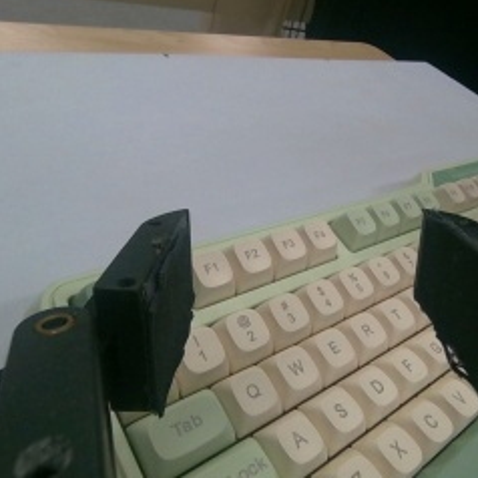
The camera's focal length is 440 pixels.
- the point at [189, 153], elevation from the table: 0 cm
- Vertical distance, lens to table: 15 cm
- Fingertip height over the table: 8 cm
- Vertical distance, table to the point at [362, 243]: 3 cm
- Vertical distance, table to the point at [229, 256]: 4 cm
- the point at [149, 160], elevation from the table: 0 cm
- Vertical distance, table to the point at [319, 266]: 3 cm
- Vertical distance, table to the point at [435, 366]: 3 cm
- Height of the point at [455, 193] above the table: 4 cm
